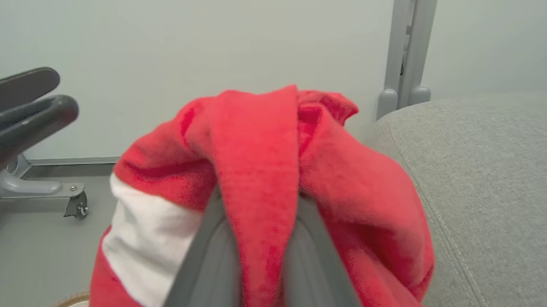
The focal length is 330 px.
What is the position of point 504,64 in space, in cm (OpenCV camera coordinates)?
(49.3, -19.2, 72.8)

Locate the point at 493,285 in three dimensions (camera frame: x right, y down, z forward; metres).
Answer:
(0.164, 0.098, 0.255)

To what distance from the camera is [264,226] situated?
7.4 cm

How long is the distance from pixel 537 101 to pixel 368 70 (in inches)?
14.05

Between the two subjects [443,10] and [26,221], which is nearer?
[443,10]

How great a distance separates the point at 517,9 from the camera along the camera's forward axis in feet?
2.172

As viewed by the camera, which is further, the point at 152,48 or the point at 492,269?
the point at 152,48

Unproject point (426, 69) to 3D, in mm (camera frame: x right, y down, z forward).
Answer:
(333, -185, 741)

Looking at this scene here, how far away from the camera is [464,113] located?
1.398 feet

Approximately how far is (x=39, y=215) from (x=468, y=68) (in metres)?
1.124

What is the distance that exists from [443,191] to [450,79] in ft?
1.679

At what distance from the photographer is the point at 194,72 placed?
0.751m

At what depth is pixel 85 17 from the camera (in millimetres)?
684

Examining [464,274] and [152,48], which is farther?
[152,48]

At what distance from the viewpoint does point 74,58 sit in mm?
738

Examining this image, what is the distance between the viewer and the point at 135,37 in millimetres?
708

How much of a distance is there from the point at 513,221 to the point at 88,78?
2.765ft

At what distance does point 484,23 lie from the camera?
26.85 inches

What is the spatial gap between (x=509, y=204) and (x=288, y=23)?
1.734 feet

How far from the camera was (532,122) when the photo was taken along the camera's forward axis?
0.386 m

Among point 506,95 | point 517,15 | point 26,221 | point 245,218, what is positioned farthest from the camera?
point 26,221

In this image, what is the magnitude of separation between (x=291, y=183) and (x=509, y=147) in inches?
14.39

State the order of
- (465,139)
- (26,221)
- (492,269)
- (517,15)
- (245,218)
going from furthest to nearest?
1. (26,221)
2. (517,15)
3. (465,139)
4. (492,269)
5. (245,218)
